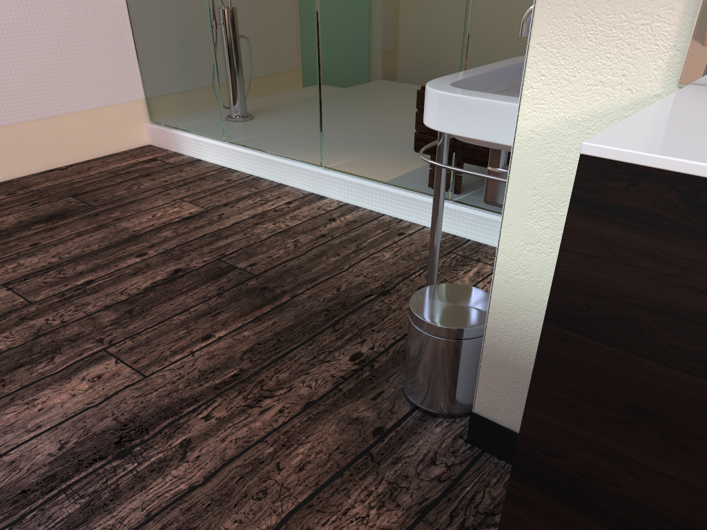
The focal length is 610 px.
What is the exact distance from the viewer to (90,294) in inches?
81.5

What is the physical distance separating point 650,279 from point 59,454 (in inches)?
52.9

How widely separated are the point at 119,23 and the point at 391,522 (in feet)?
10.0

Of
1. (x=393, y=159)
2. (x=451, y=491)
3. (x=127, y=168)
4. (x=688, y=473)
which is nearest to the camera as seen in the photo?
(x=688, y=473)

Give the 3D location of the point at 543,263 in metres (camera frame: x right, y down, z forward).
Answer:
(0.34, -0.05, 1.11)

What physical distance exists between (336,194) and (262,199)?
0.35 metres

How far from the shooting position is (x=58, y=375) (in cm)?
168

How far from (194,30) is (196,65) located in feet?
0.55

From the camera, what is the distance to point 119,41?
3.29m

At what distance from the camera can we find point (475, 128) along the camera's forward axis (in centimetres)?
125

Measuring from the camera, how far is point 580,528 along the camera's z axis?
32.8 inches

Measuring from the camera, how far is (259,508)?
130 cm

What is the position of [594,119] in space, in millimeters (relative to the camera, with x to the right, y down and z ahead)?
(370, -262, 940)

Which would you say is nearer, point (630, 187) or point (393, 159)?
point (630, 187)

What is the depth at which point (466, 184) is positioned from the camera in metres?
2.37

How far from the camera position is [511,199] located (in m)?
1.09

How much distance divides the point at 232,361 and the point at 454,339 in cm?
68

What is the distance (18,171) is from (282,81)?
4.78ft

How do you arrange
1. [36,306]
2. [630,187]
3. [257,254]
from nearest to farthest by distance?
[630,187] → [36,306] → [257,254]

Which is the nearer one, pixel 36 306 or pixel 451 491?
pixel 451 491

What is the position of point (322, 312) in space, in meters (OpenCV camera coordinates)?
(-0.10, 0.08, 1.96)

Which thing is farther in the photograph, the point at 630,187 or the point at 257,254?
the point at 257,254

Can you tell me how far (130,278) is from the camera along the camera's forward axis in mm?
2166
